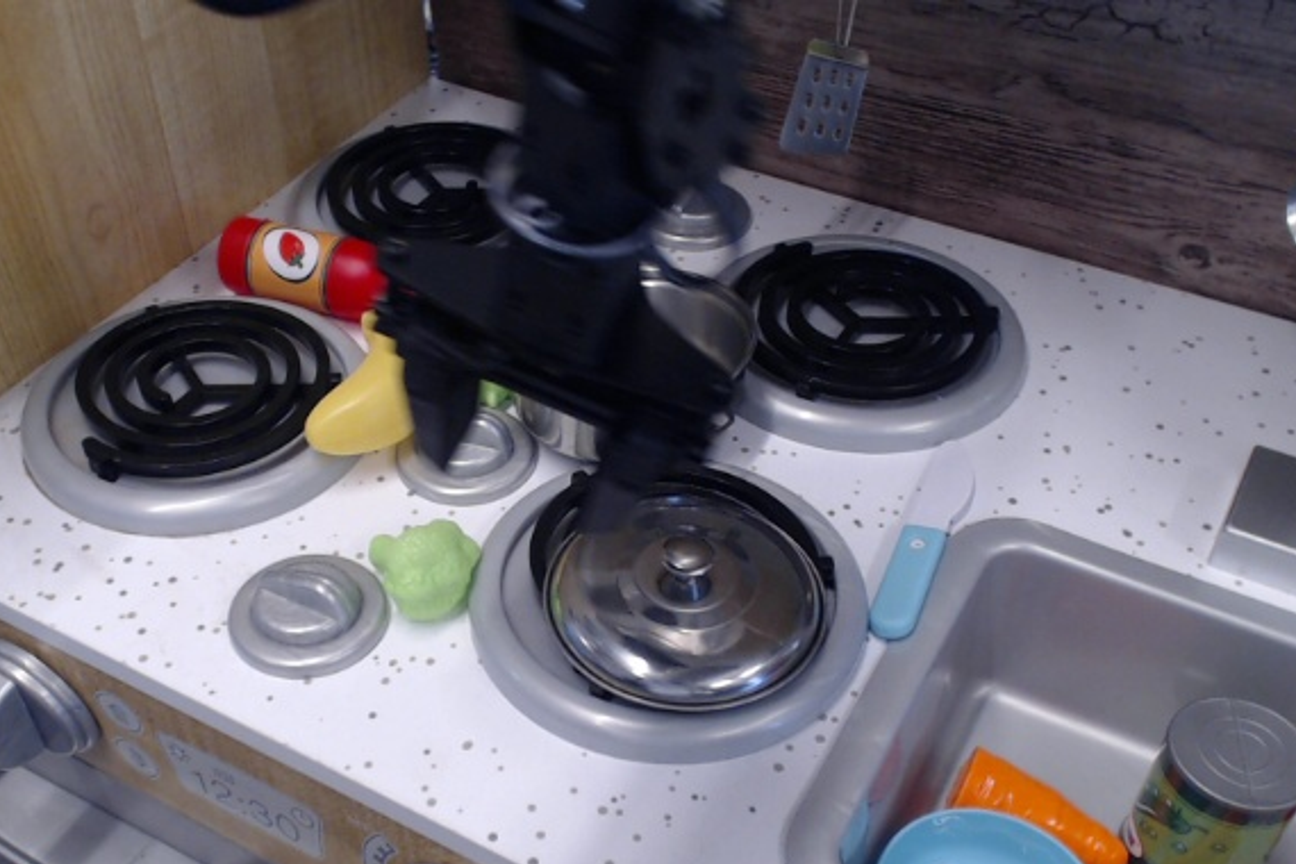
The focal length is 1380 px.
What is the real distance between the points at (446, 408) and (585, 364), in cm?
5.4
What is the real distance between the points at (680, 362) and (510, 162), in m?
0.07
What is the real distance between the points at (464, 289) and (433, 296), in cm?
0.9
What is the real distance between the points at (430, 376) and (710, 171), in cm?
10.0
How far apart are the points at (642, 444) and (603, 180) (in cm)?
8.2
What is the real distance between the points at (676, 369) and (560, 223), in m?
0.06
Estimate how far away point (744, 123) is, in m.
0.31
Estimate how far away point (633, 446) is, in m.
0.36
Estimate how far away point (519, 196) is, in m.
0.32
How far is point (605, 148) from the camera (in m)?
0.29
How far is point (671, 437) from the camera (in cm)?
36.8
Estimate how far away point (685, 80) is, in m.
0.28
